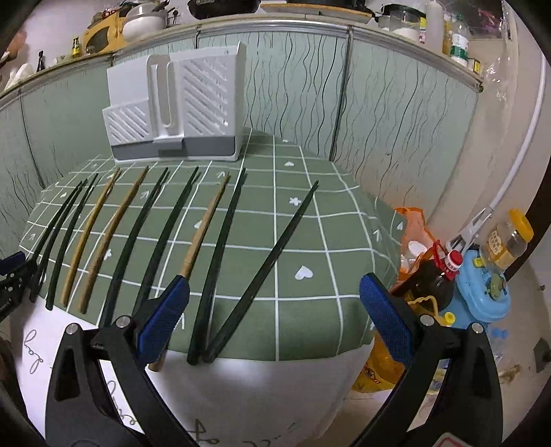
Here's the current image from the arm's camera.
please estimate depth for the spot at (186, 294)
=> 4.0 inches
How much is the distance from the spot at (324, 58) to the spot at (440, 140)?
=> 16.5 inches
distance camera the spot at (236, 358)
=> 4.6 inches
Does the gap between the lens and the spot at (440, 140) exceed 9 inches? Return a boolean.
=> True
What's the as-the-crow-flies distance from the spot at (210, 295) to the spot at (186, 294)?
=> 2.0 inches
Find the real distance, not the image one, between the spot at (275, 358) and the spot at (428, 173).
=> 27.5 inches
What margin of depth does the spot at (428, 173) have over the spot at (275, 358)?
=> 16.5 inches
How far off is the spot at (324, 58) from whoever took this picture?
=> 17.0 inches
